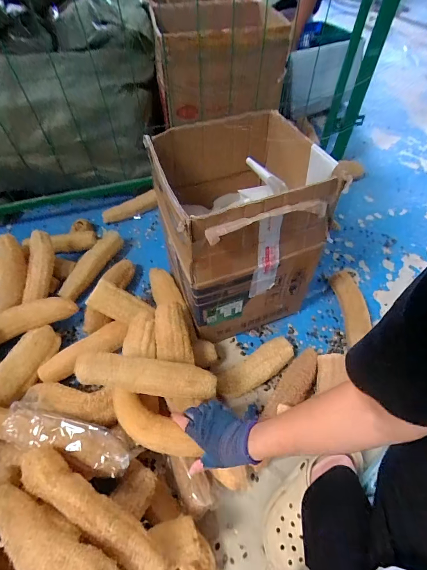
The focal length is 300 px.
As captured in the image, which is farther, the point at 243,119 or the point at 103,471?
the point at 243,119

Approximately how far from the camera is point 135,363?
0.551 metres

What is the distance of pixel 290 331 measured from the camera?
0.829 metres

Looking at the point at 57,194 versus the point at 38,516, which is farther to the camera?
the point at 57,194

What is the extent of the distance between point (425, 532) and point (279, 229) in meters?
0.435

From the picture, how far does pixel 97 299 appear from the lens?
2.371ft

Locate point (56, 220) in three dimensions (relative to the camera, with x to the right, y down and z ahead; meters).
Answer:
(-0.607, -0.250, 1.172)

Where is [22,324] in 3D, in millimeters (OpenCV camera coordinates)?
(-479, 99, 759)

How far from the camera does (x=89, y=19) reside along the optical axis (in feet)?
3.111

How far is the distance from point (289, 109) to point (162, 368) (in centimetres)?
124.2

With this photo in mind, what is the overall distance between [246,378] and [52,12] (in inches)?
47.22

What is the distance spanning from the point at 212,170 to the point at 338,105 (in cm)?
62.2

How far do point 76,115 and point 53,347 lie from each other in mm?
671

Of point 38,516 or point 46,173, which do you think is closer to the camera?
point 38,516

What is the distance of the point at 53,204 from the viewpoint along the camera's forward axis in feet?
3.676

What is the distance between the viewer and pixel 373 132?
56.64 inches

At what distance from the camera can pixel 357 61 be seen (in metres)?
0.944

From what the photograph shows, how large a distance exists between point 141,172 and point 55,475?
37.06 inches

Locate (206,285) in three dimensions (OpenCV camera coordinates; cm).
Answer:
(-1.4, 0.1, 58.4)

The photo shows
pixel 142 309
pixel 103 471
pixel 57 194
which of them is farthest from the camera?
pixel 57 194

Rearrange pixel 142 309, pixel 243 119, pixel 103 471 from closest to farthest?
pixel 103 471, pixel 243 119, pixel 142 309

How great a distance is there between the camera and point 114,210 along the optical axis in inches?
42.92

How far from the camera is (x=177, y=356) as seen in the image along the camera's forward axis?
25.36 inches
